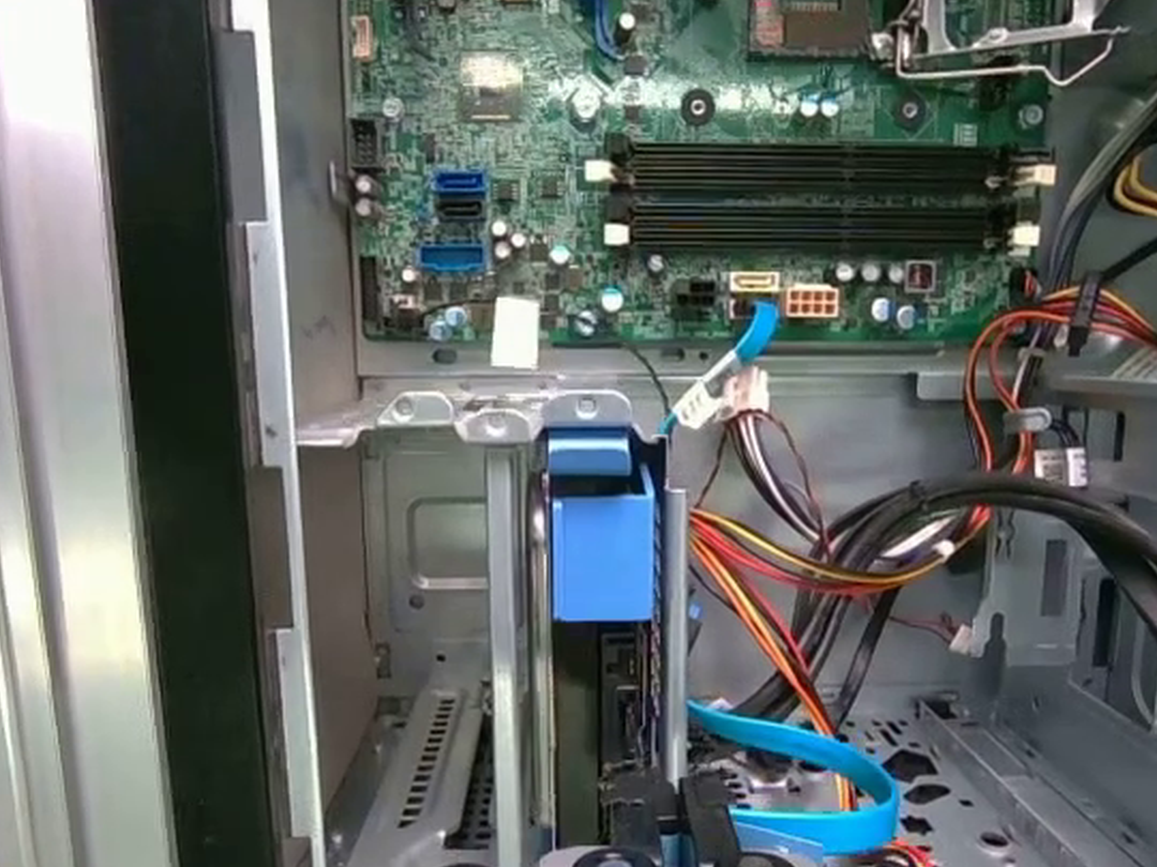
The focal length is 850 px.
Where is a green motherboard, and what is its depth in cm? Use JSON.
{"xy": [498, 80], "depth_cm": 28.7}
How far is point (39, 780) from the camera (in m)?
0.340
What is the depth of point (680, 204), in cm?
29.3
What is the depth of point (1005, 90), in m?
0.289
